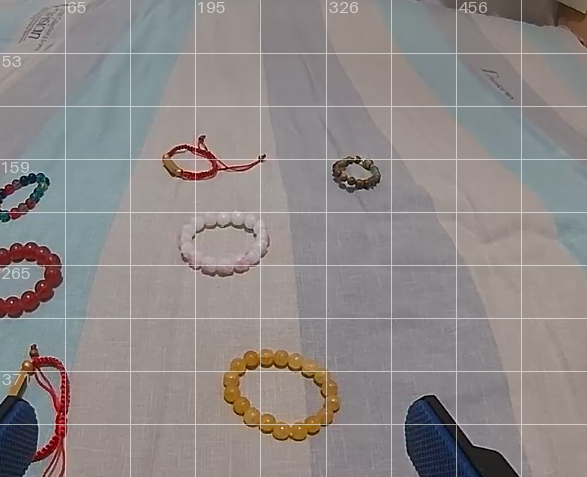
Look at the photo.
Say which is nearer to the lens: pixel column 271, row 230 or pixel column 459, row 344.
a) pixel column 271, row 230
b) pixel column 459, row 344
b
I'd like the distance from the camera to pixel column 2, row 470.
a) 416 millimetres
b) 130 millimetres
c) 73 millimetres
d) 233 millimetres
c
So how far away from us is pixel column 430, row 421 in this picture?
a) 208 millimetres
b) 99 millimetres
b
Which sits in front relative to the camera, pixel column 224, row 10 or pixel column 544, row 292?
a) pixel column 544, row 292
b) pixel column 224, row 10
a
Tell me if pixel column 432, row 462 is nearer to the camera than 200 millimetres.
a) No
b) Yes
b
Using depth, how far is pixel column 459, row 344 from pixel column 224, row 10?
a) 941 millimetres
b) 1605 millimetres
a
